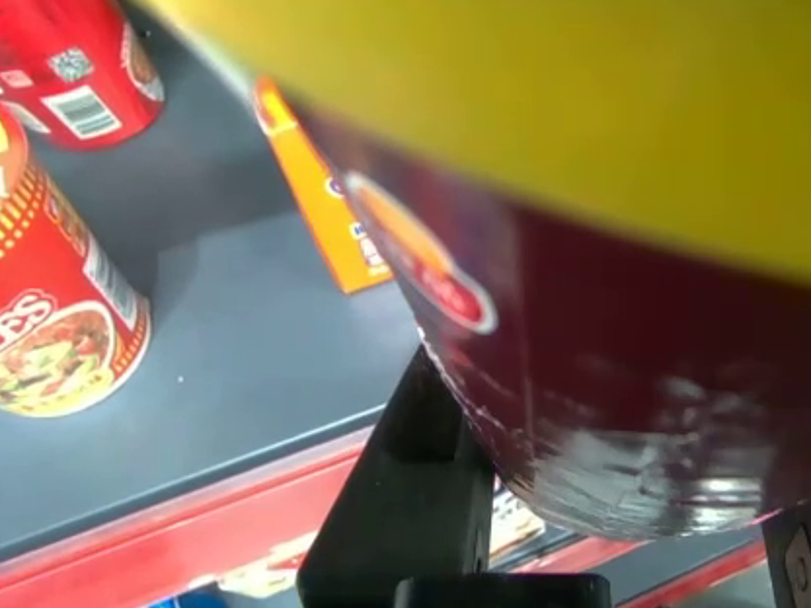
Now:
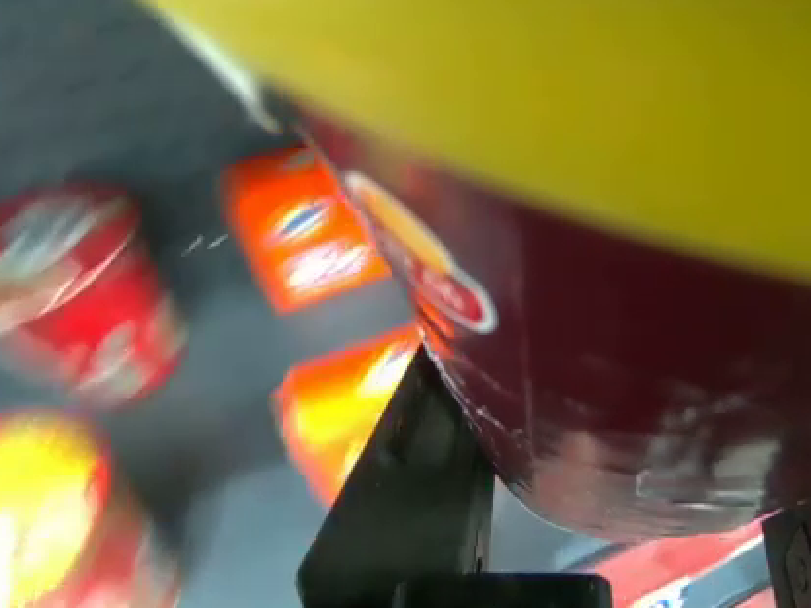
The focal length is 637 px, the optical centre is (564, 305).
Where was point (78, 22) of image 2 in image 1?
out of view
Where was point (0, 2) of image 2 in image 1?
out of view
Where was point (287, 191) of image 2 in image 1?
out of view
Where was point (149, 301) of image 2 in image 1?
[113, 32]
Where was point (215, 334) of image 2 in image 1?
[198, 96]
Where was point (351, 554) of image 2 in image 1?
on the gripper
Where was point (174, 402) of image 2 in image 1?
[150, 161]
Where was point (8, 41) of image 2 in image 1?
out of view
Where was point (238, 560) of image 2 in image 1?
[216, 318]
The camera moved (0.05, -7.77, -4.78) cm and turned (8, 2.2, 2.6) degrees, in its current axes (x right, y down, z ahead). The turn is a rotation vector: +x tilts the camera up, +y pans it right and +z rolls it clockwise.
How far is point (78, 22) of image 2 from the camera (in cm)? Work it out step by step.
Same point in image 1: out of view, so can't triangulate
Depth ~ 30.6 cm
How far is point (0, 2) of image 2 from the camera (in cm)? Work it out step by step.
Same point in image 1: out of view, so can't triangulate
Depth ~ 28.7 cm
